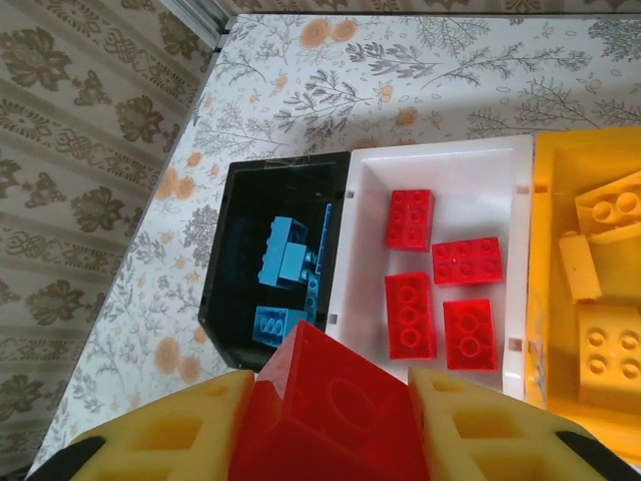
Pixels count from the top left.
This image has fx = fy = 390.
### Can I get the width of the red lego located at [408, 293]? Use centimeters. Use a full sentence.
The span of the red lego located at [408, 293] from edge to edge is 3.4 cm.

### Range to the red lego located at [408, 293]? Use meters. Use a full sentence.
In camera coordinates, the red lego located at [408, 293] has a depth of 0.300 m.

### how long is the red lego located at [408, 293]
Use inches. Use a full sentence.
In real life, the red lego located at [408, 293] is about 2.5 in long.

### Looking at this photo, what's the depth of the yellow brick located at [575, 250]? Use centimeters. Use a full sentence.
Along the camera's viewing axis, the yellow brick located at [575, 250] is 24.3 cm out.

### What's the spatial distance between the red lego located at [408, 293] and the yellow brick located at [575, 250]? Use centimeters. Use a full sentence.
The straight-line distance between the red lego located at [408, 293] and the yellow brick located at [575, 250] is 11.5 cm.

